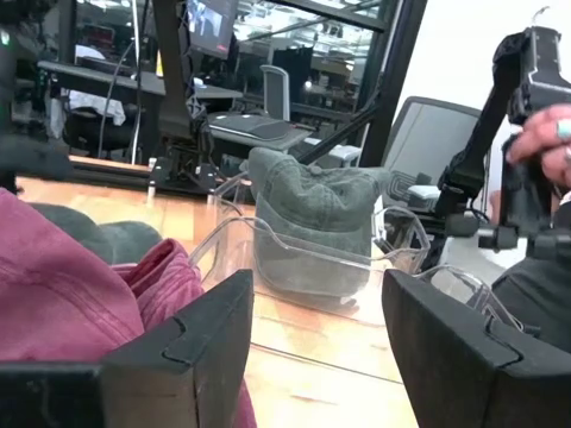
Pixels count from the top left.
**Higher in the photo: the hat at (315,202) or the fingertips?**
The hat at (315,202).

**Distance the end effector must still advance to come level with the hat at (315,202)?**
324 mm.

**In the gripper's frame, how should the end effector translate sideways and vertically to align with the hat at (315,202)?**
22 mm right; 79 mm down.

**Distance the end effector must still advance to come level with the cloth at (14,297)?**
81 mm.

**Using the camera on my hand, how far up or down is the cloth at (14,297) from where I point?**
56 mm down.

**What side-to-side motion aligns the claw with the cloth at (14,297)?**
157 mm left.

